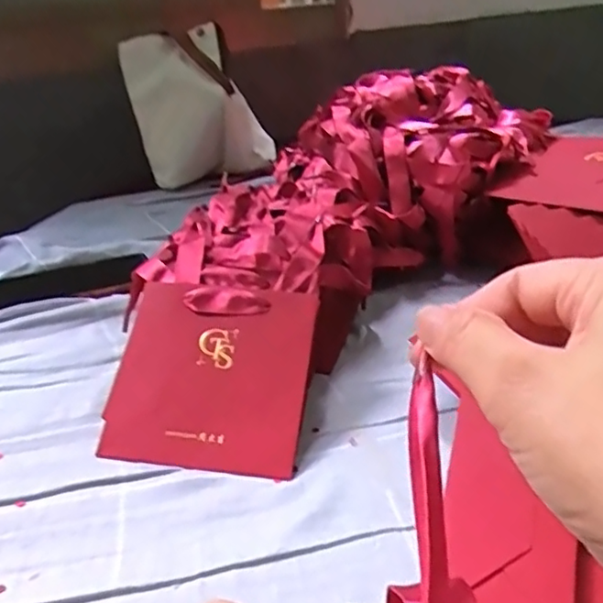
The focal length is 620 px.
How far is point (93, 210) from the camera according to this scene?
83.2 centimetres

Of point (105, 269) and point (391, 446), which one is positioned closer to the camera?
point (391, 446)

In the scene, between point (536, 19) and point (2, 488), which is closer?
point (2, 488)

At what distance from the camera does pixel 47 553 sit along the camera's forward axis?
36.2 cm

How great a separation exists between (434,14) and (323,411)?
1053 millimetres

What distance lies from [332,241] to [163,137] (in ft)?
1.47

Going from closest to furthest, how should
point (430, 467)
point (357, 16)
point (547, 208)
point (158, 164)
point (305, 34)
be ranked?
point (430, 467), point (547, 208), point (158, 164), point (305, 34), point (357, 16)

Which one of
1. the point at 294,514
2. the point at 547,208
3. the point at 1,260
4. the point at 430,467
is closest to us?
the point at 430,467

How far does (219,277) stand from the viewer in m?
0.51

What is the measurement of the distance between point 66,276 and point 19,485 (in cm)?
30.4

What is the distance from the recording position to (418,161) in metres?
0.63

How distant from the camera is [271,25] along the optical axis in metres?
0.98

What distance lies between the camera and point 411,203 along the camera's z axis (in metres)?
0.62

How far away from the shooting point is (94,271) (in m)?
0.67

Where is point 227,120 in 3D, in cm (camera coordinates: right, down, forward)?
(-10.7, -26.3, 90.3)

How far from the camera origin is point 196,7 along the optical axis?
921 millimetres

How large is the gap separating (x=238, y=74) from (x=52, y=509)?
70.9cm

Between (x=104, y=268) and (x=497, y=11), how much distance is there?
1.04 metres

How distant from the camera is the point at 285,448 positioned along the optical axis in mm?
423

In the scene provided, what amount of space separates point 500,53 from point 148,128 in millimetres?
859

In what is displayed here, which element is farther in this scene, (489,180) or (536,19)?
(536,19)

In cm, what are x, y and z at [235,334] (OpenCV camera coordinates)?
(-4.9, 2.5, 46.2)

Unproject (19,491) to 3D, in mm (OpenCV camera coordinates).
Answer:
(-184, 124, 406)
